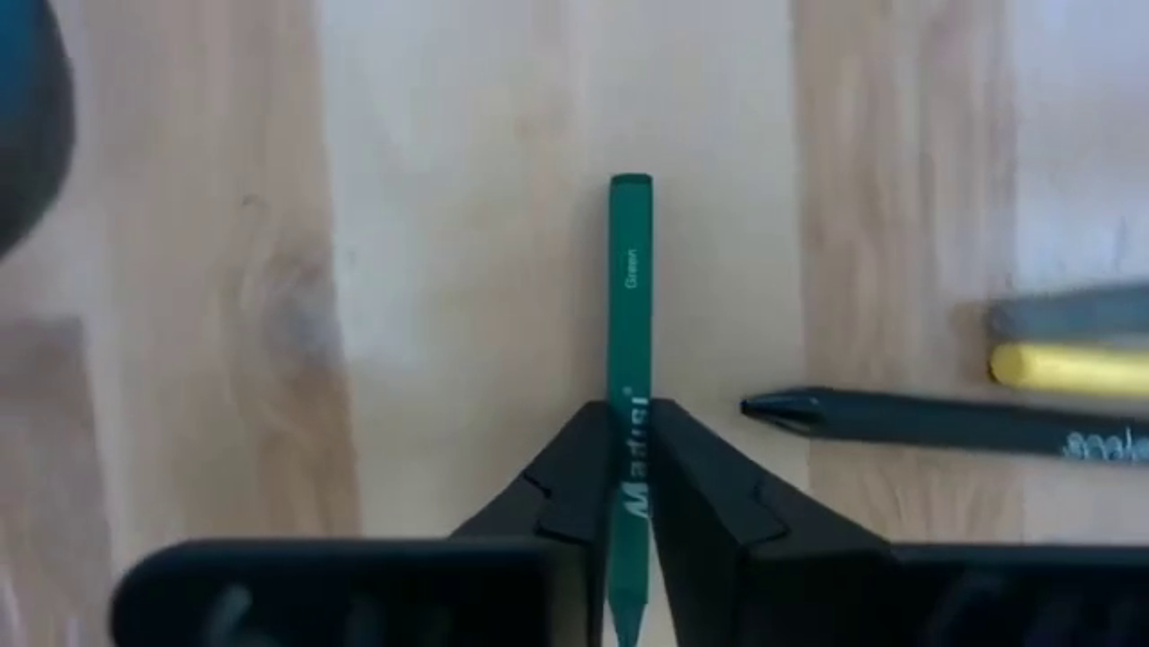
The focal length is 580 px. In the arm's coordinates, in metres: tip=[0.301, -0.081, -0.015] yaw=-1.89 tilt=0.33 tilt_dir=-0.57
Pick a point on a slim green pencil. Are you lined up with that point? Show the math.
Slim green pencil: at (629, 344)
Spot straight below the gripper: (632, 430)
Gap right in the image ~ -0.002 m
Gap up in the image ~ 0.017 m
Image right, in the arm's axes = (cos(yaw), sin(yaw)) = (cos(-1.89), sin(-1.89)) = (-0.314, -0.949)
Image up, in the arm's axes = (-sin(yaw), cos(yaw)) = (0.949, -0.314)
Move = gap right * image right + gap up * image up = -0.002 * (-0.314, -0.949) + 0.017 * (0.949, -0.314) = (0.017, -0.003) m
Goal = tip + move = (0.301, -0.081) + (0.017, -0.003) = (0.318, -0.084) m
Distance to move = sqrt(0.017**2 + (-0.003)**2) = 0.017 m
Lined up (within 0.02 m)? 0.017 < 0.02, so yes
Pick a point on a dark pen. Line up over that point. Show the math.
Dark pen: at (936, 423)
Spot straight below the gripper: (632, 430)
Gap right in the image ~ 0.053 m
Gap up in the image ~ 0.002 m
Image right, in the arm's axes = (cos(yaw), sin(yaw)) = (cos(-1.89), sin(-1.89)) = (-0.314, -0.949)
Image up, in the arm's axes = (-sin(yaw), cos(yaw)) = (0.949, -0.314)
Move = gap right * image right + gap up * image up = 0.053 * (-0.314, -0.949) + 0.002 * (0.949, -0.314) = (-0.015, -0.051) m
Goal = tip + move = (0.301, -0.081) + (-0.015, -0.051) = (0.286, -0.132) m
Distance to move = sqrt((-0.015)**2 + (-0.051)**2) = 0.053 m
Lined up before the move (within 0.02 m)? 0.053 >= 0.02, so no
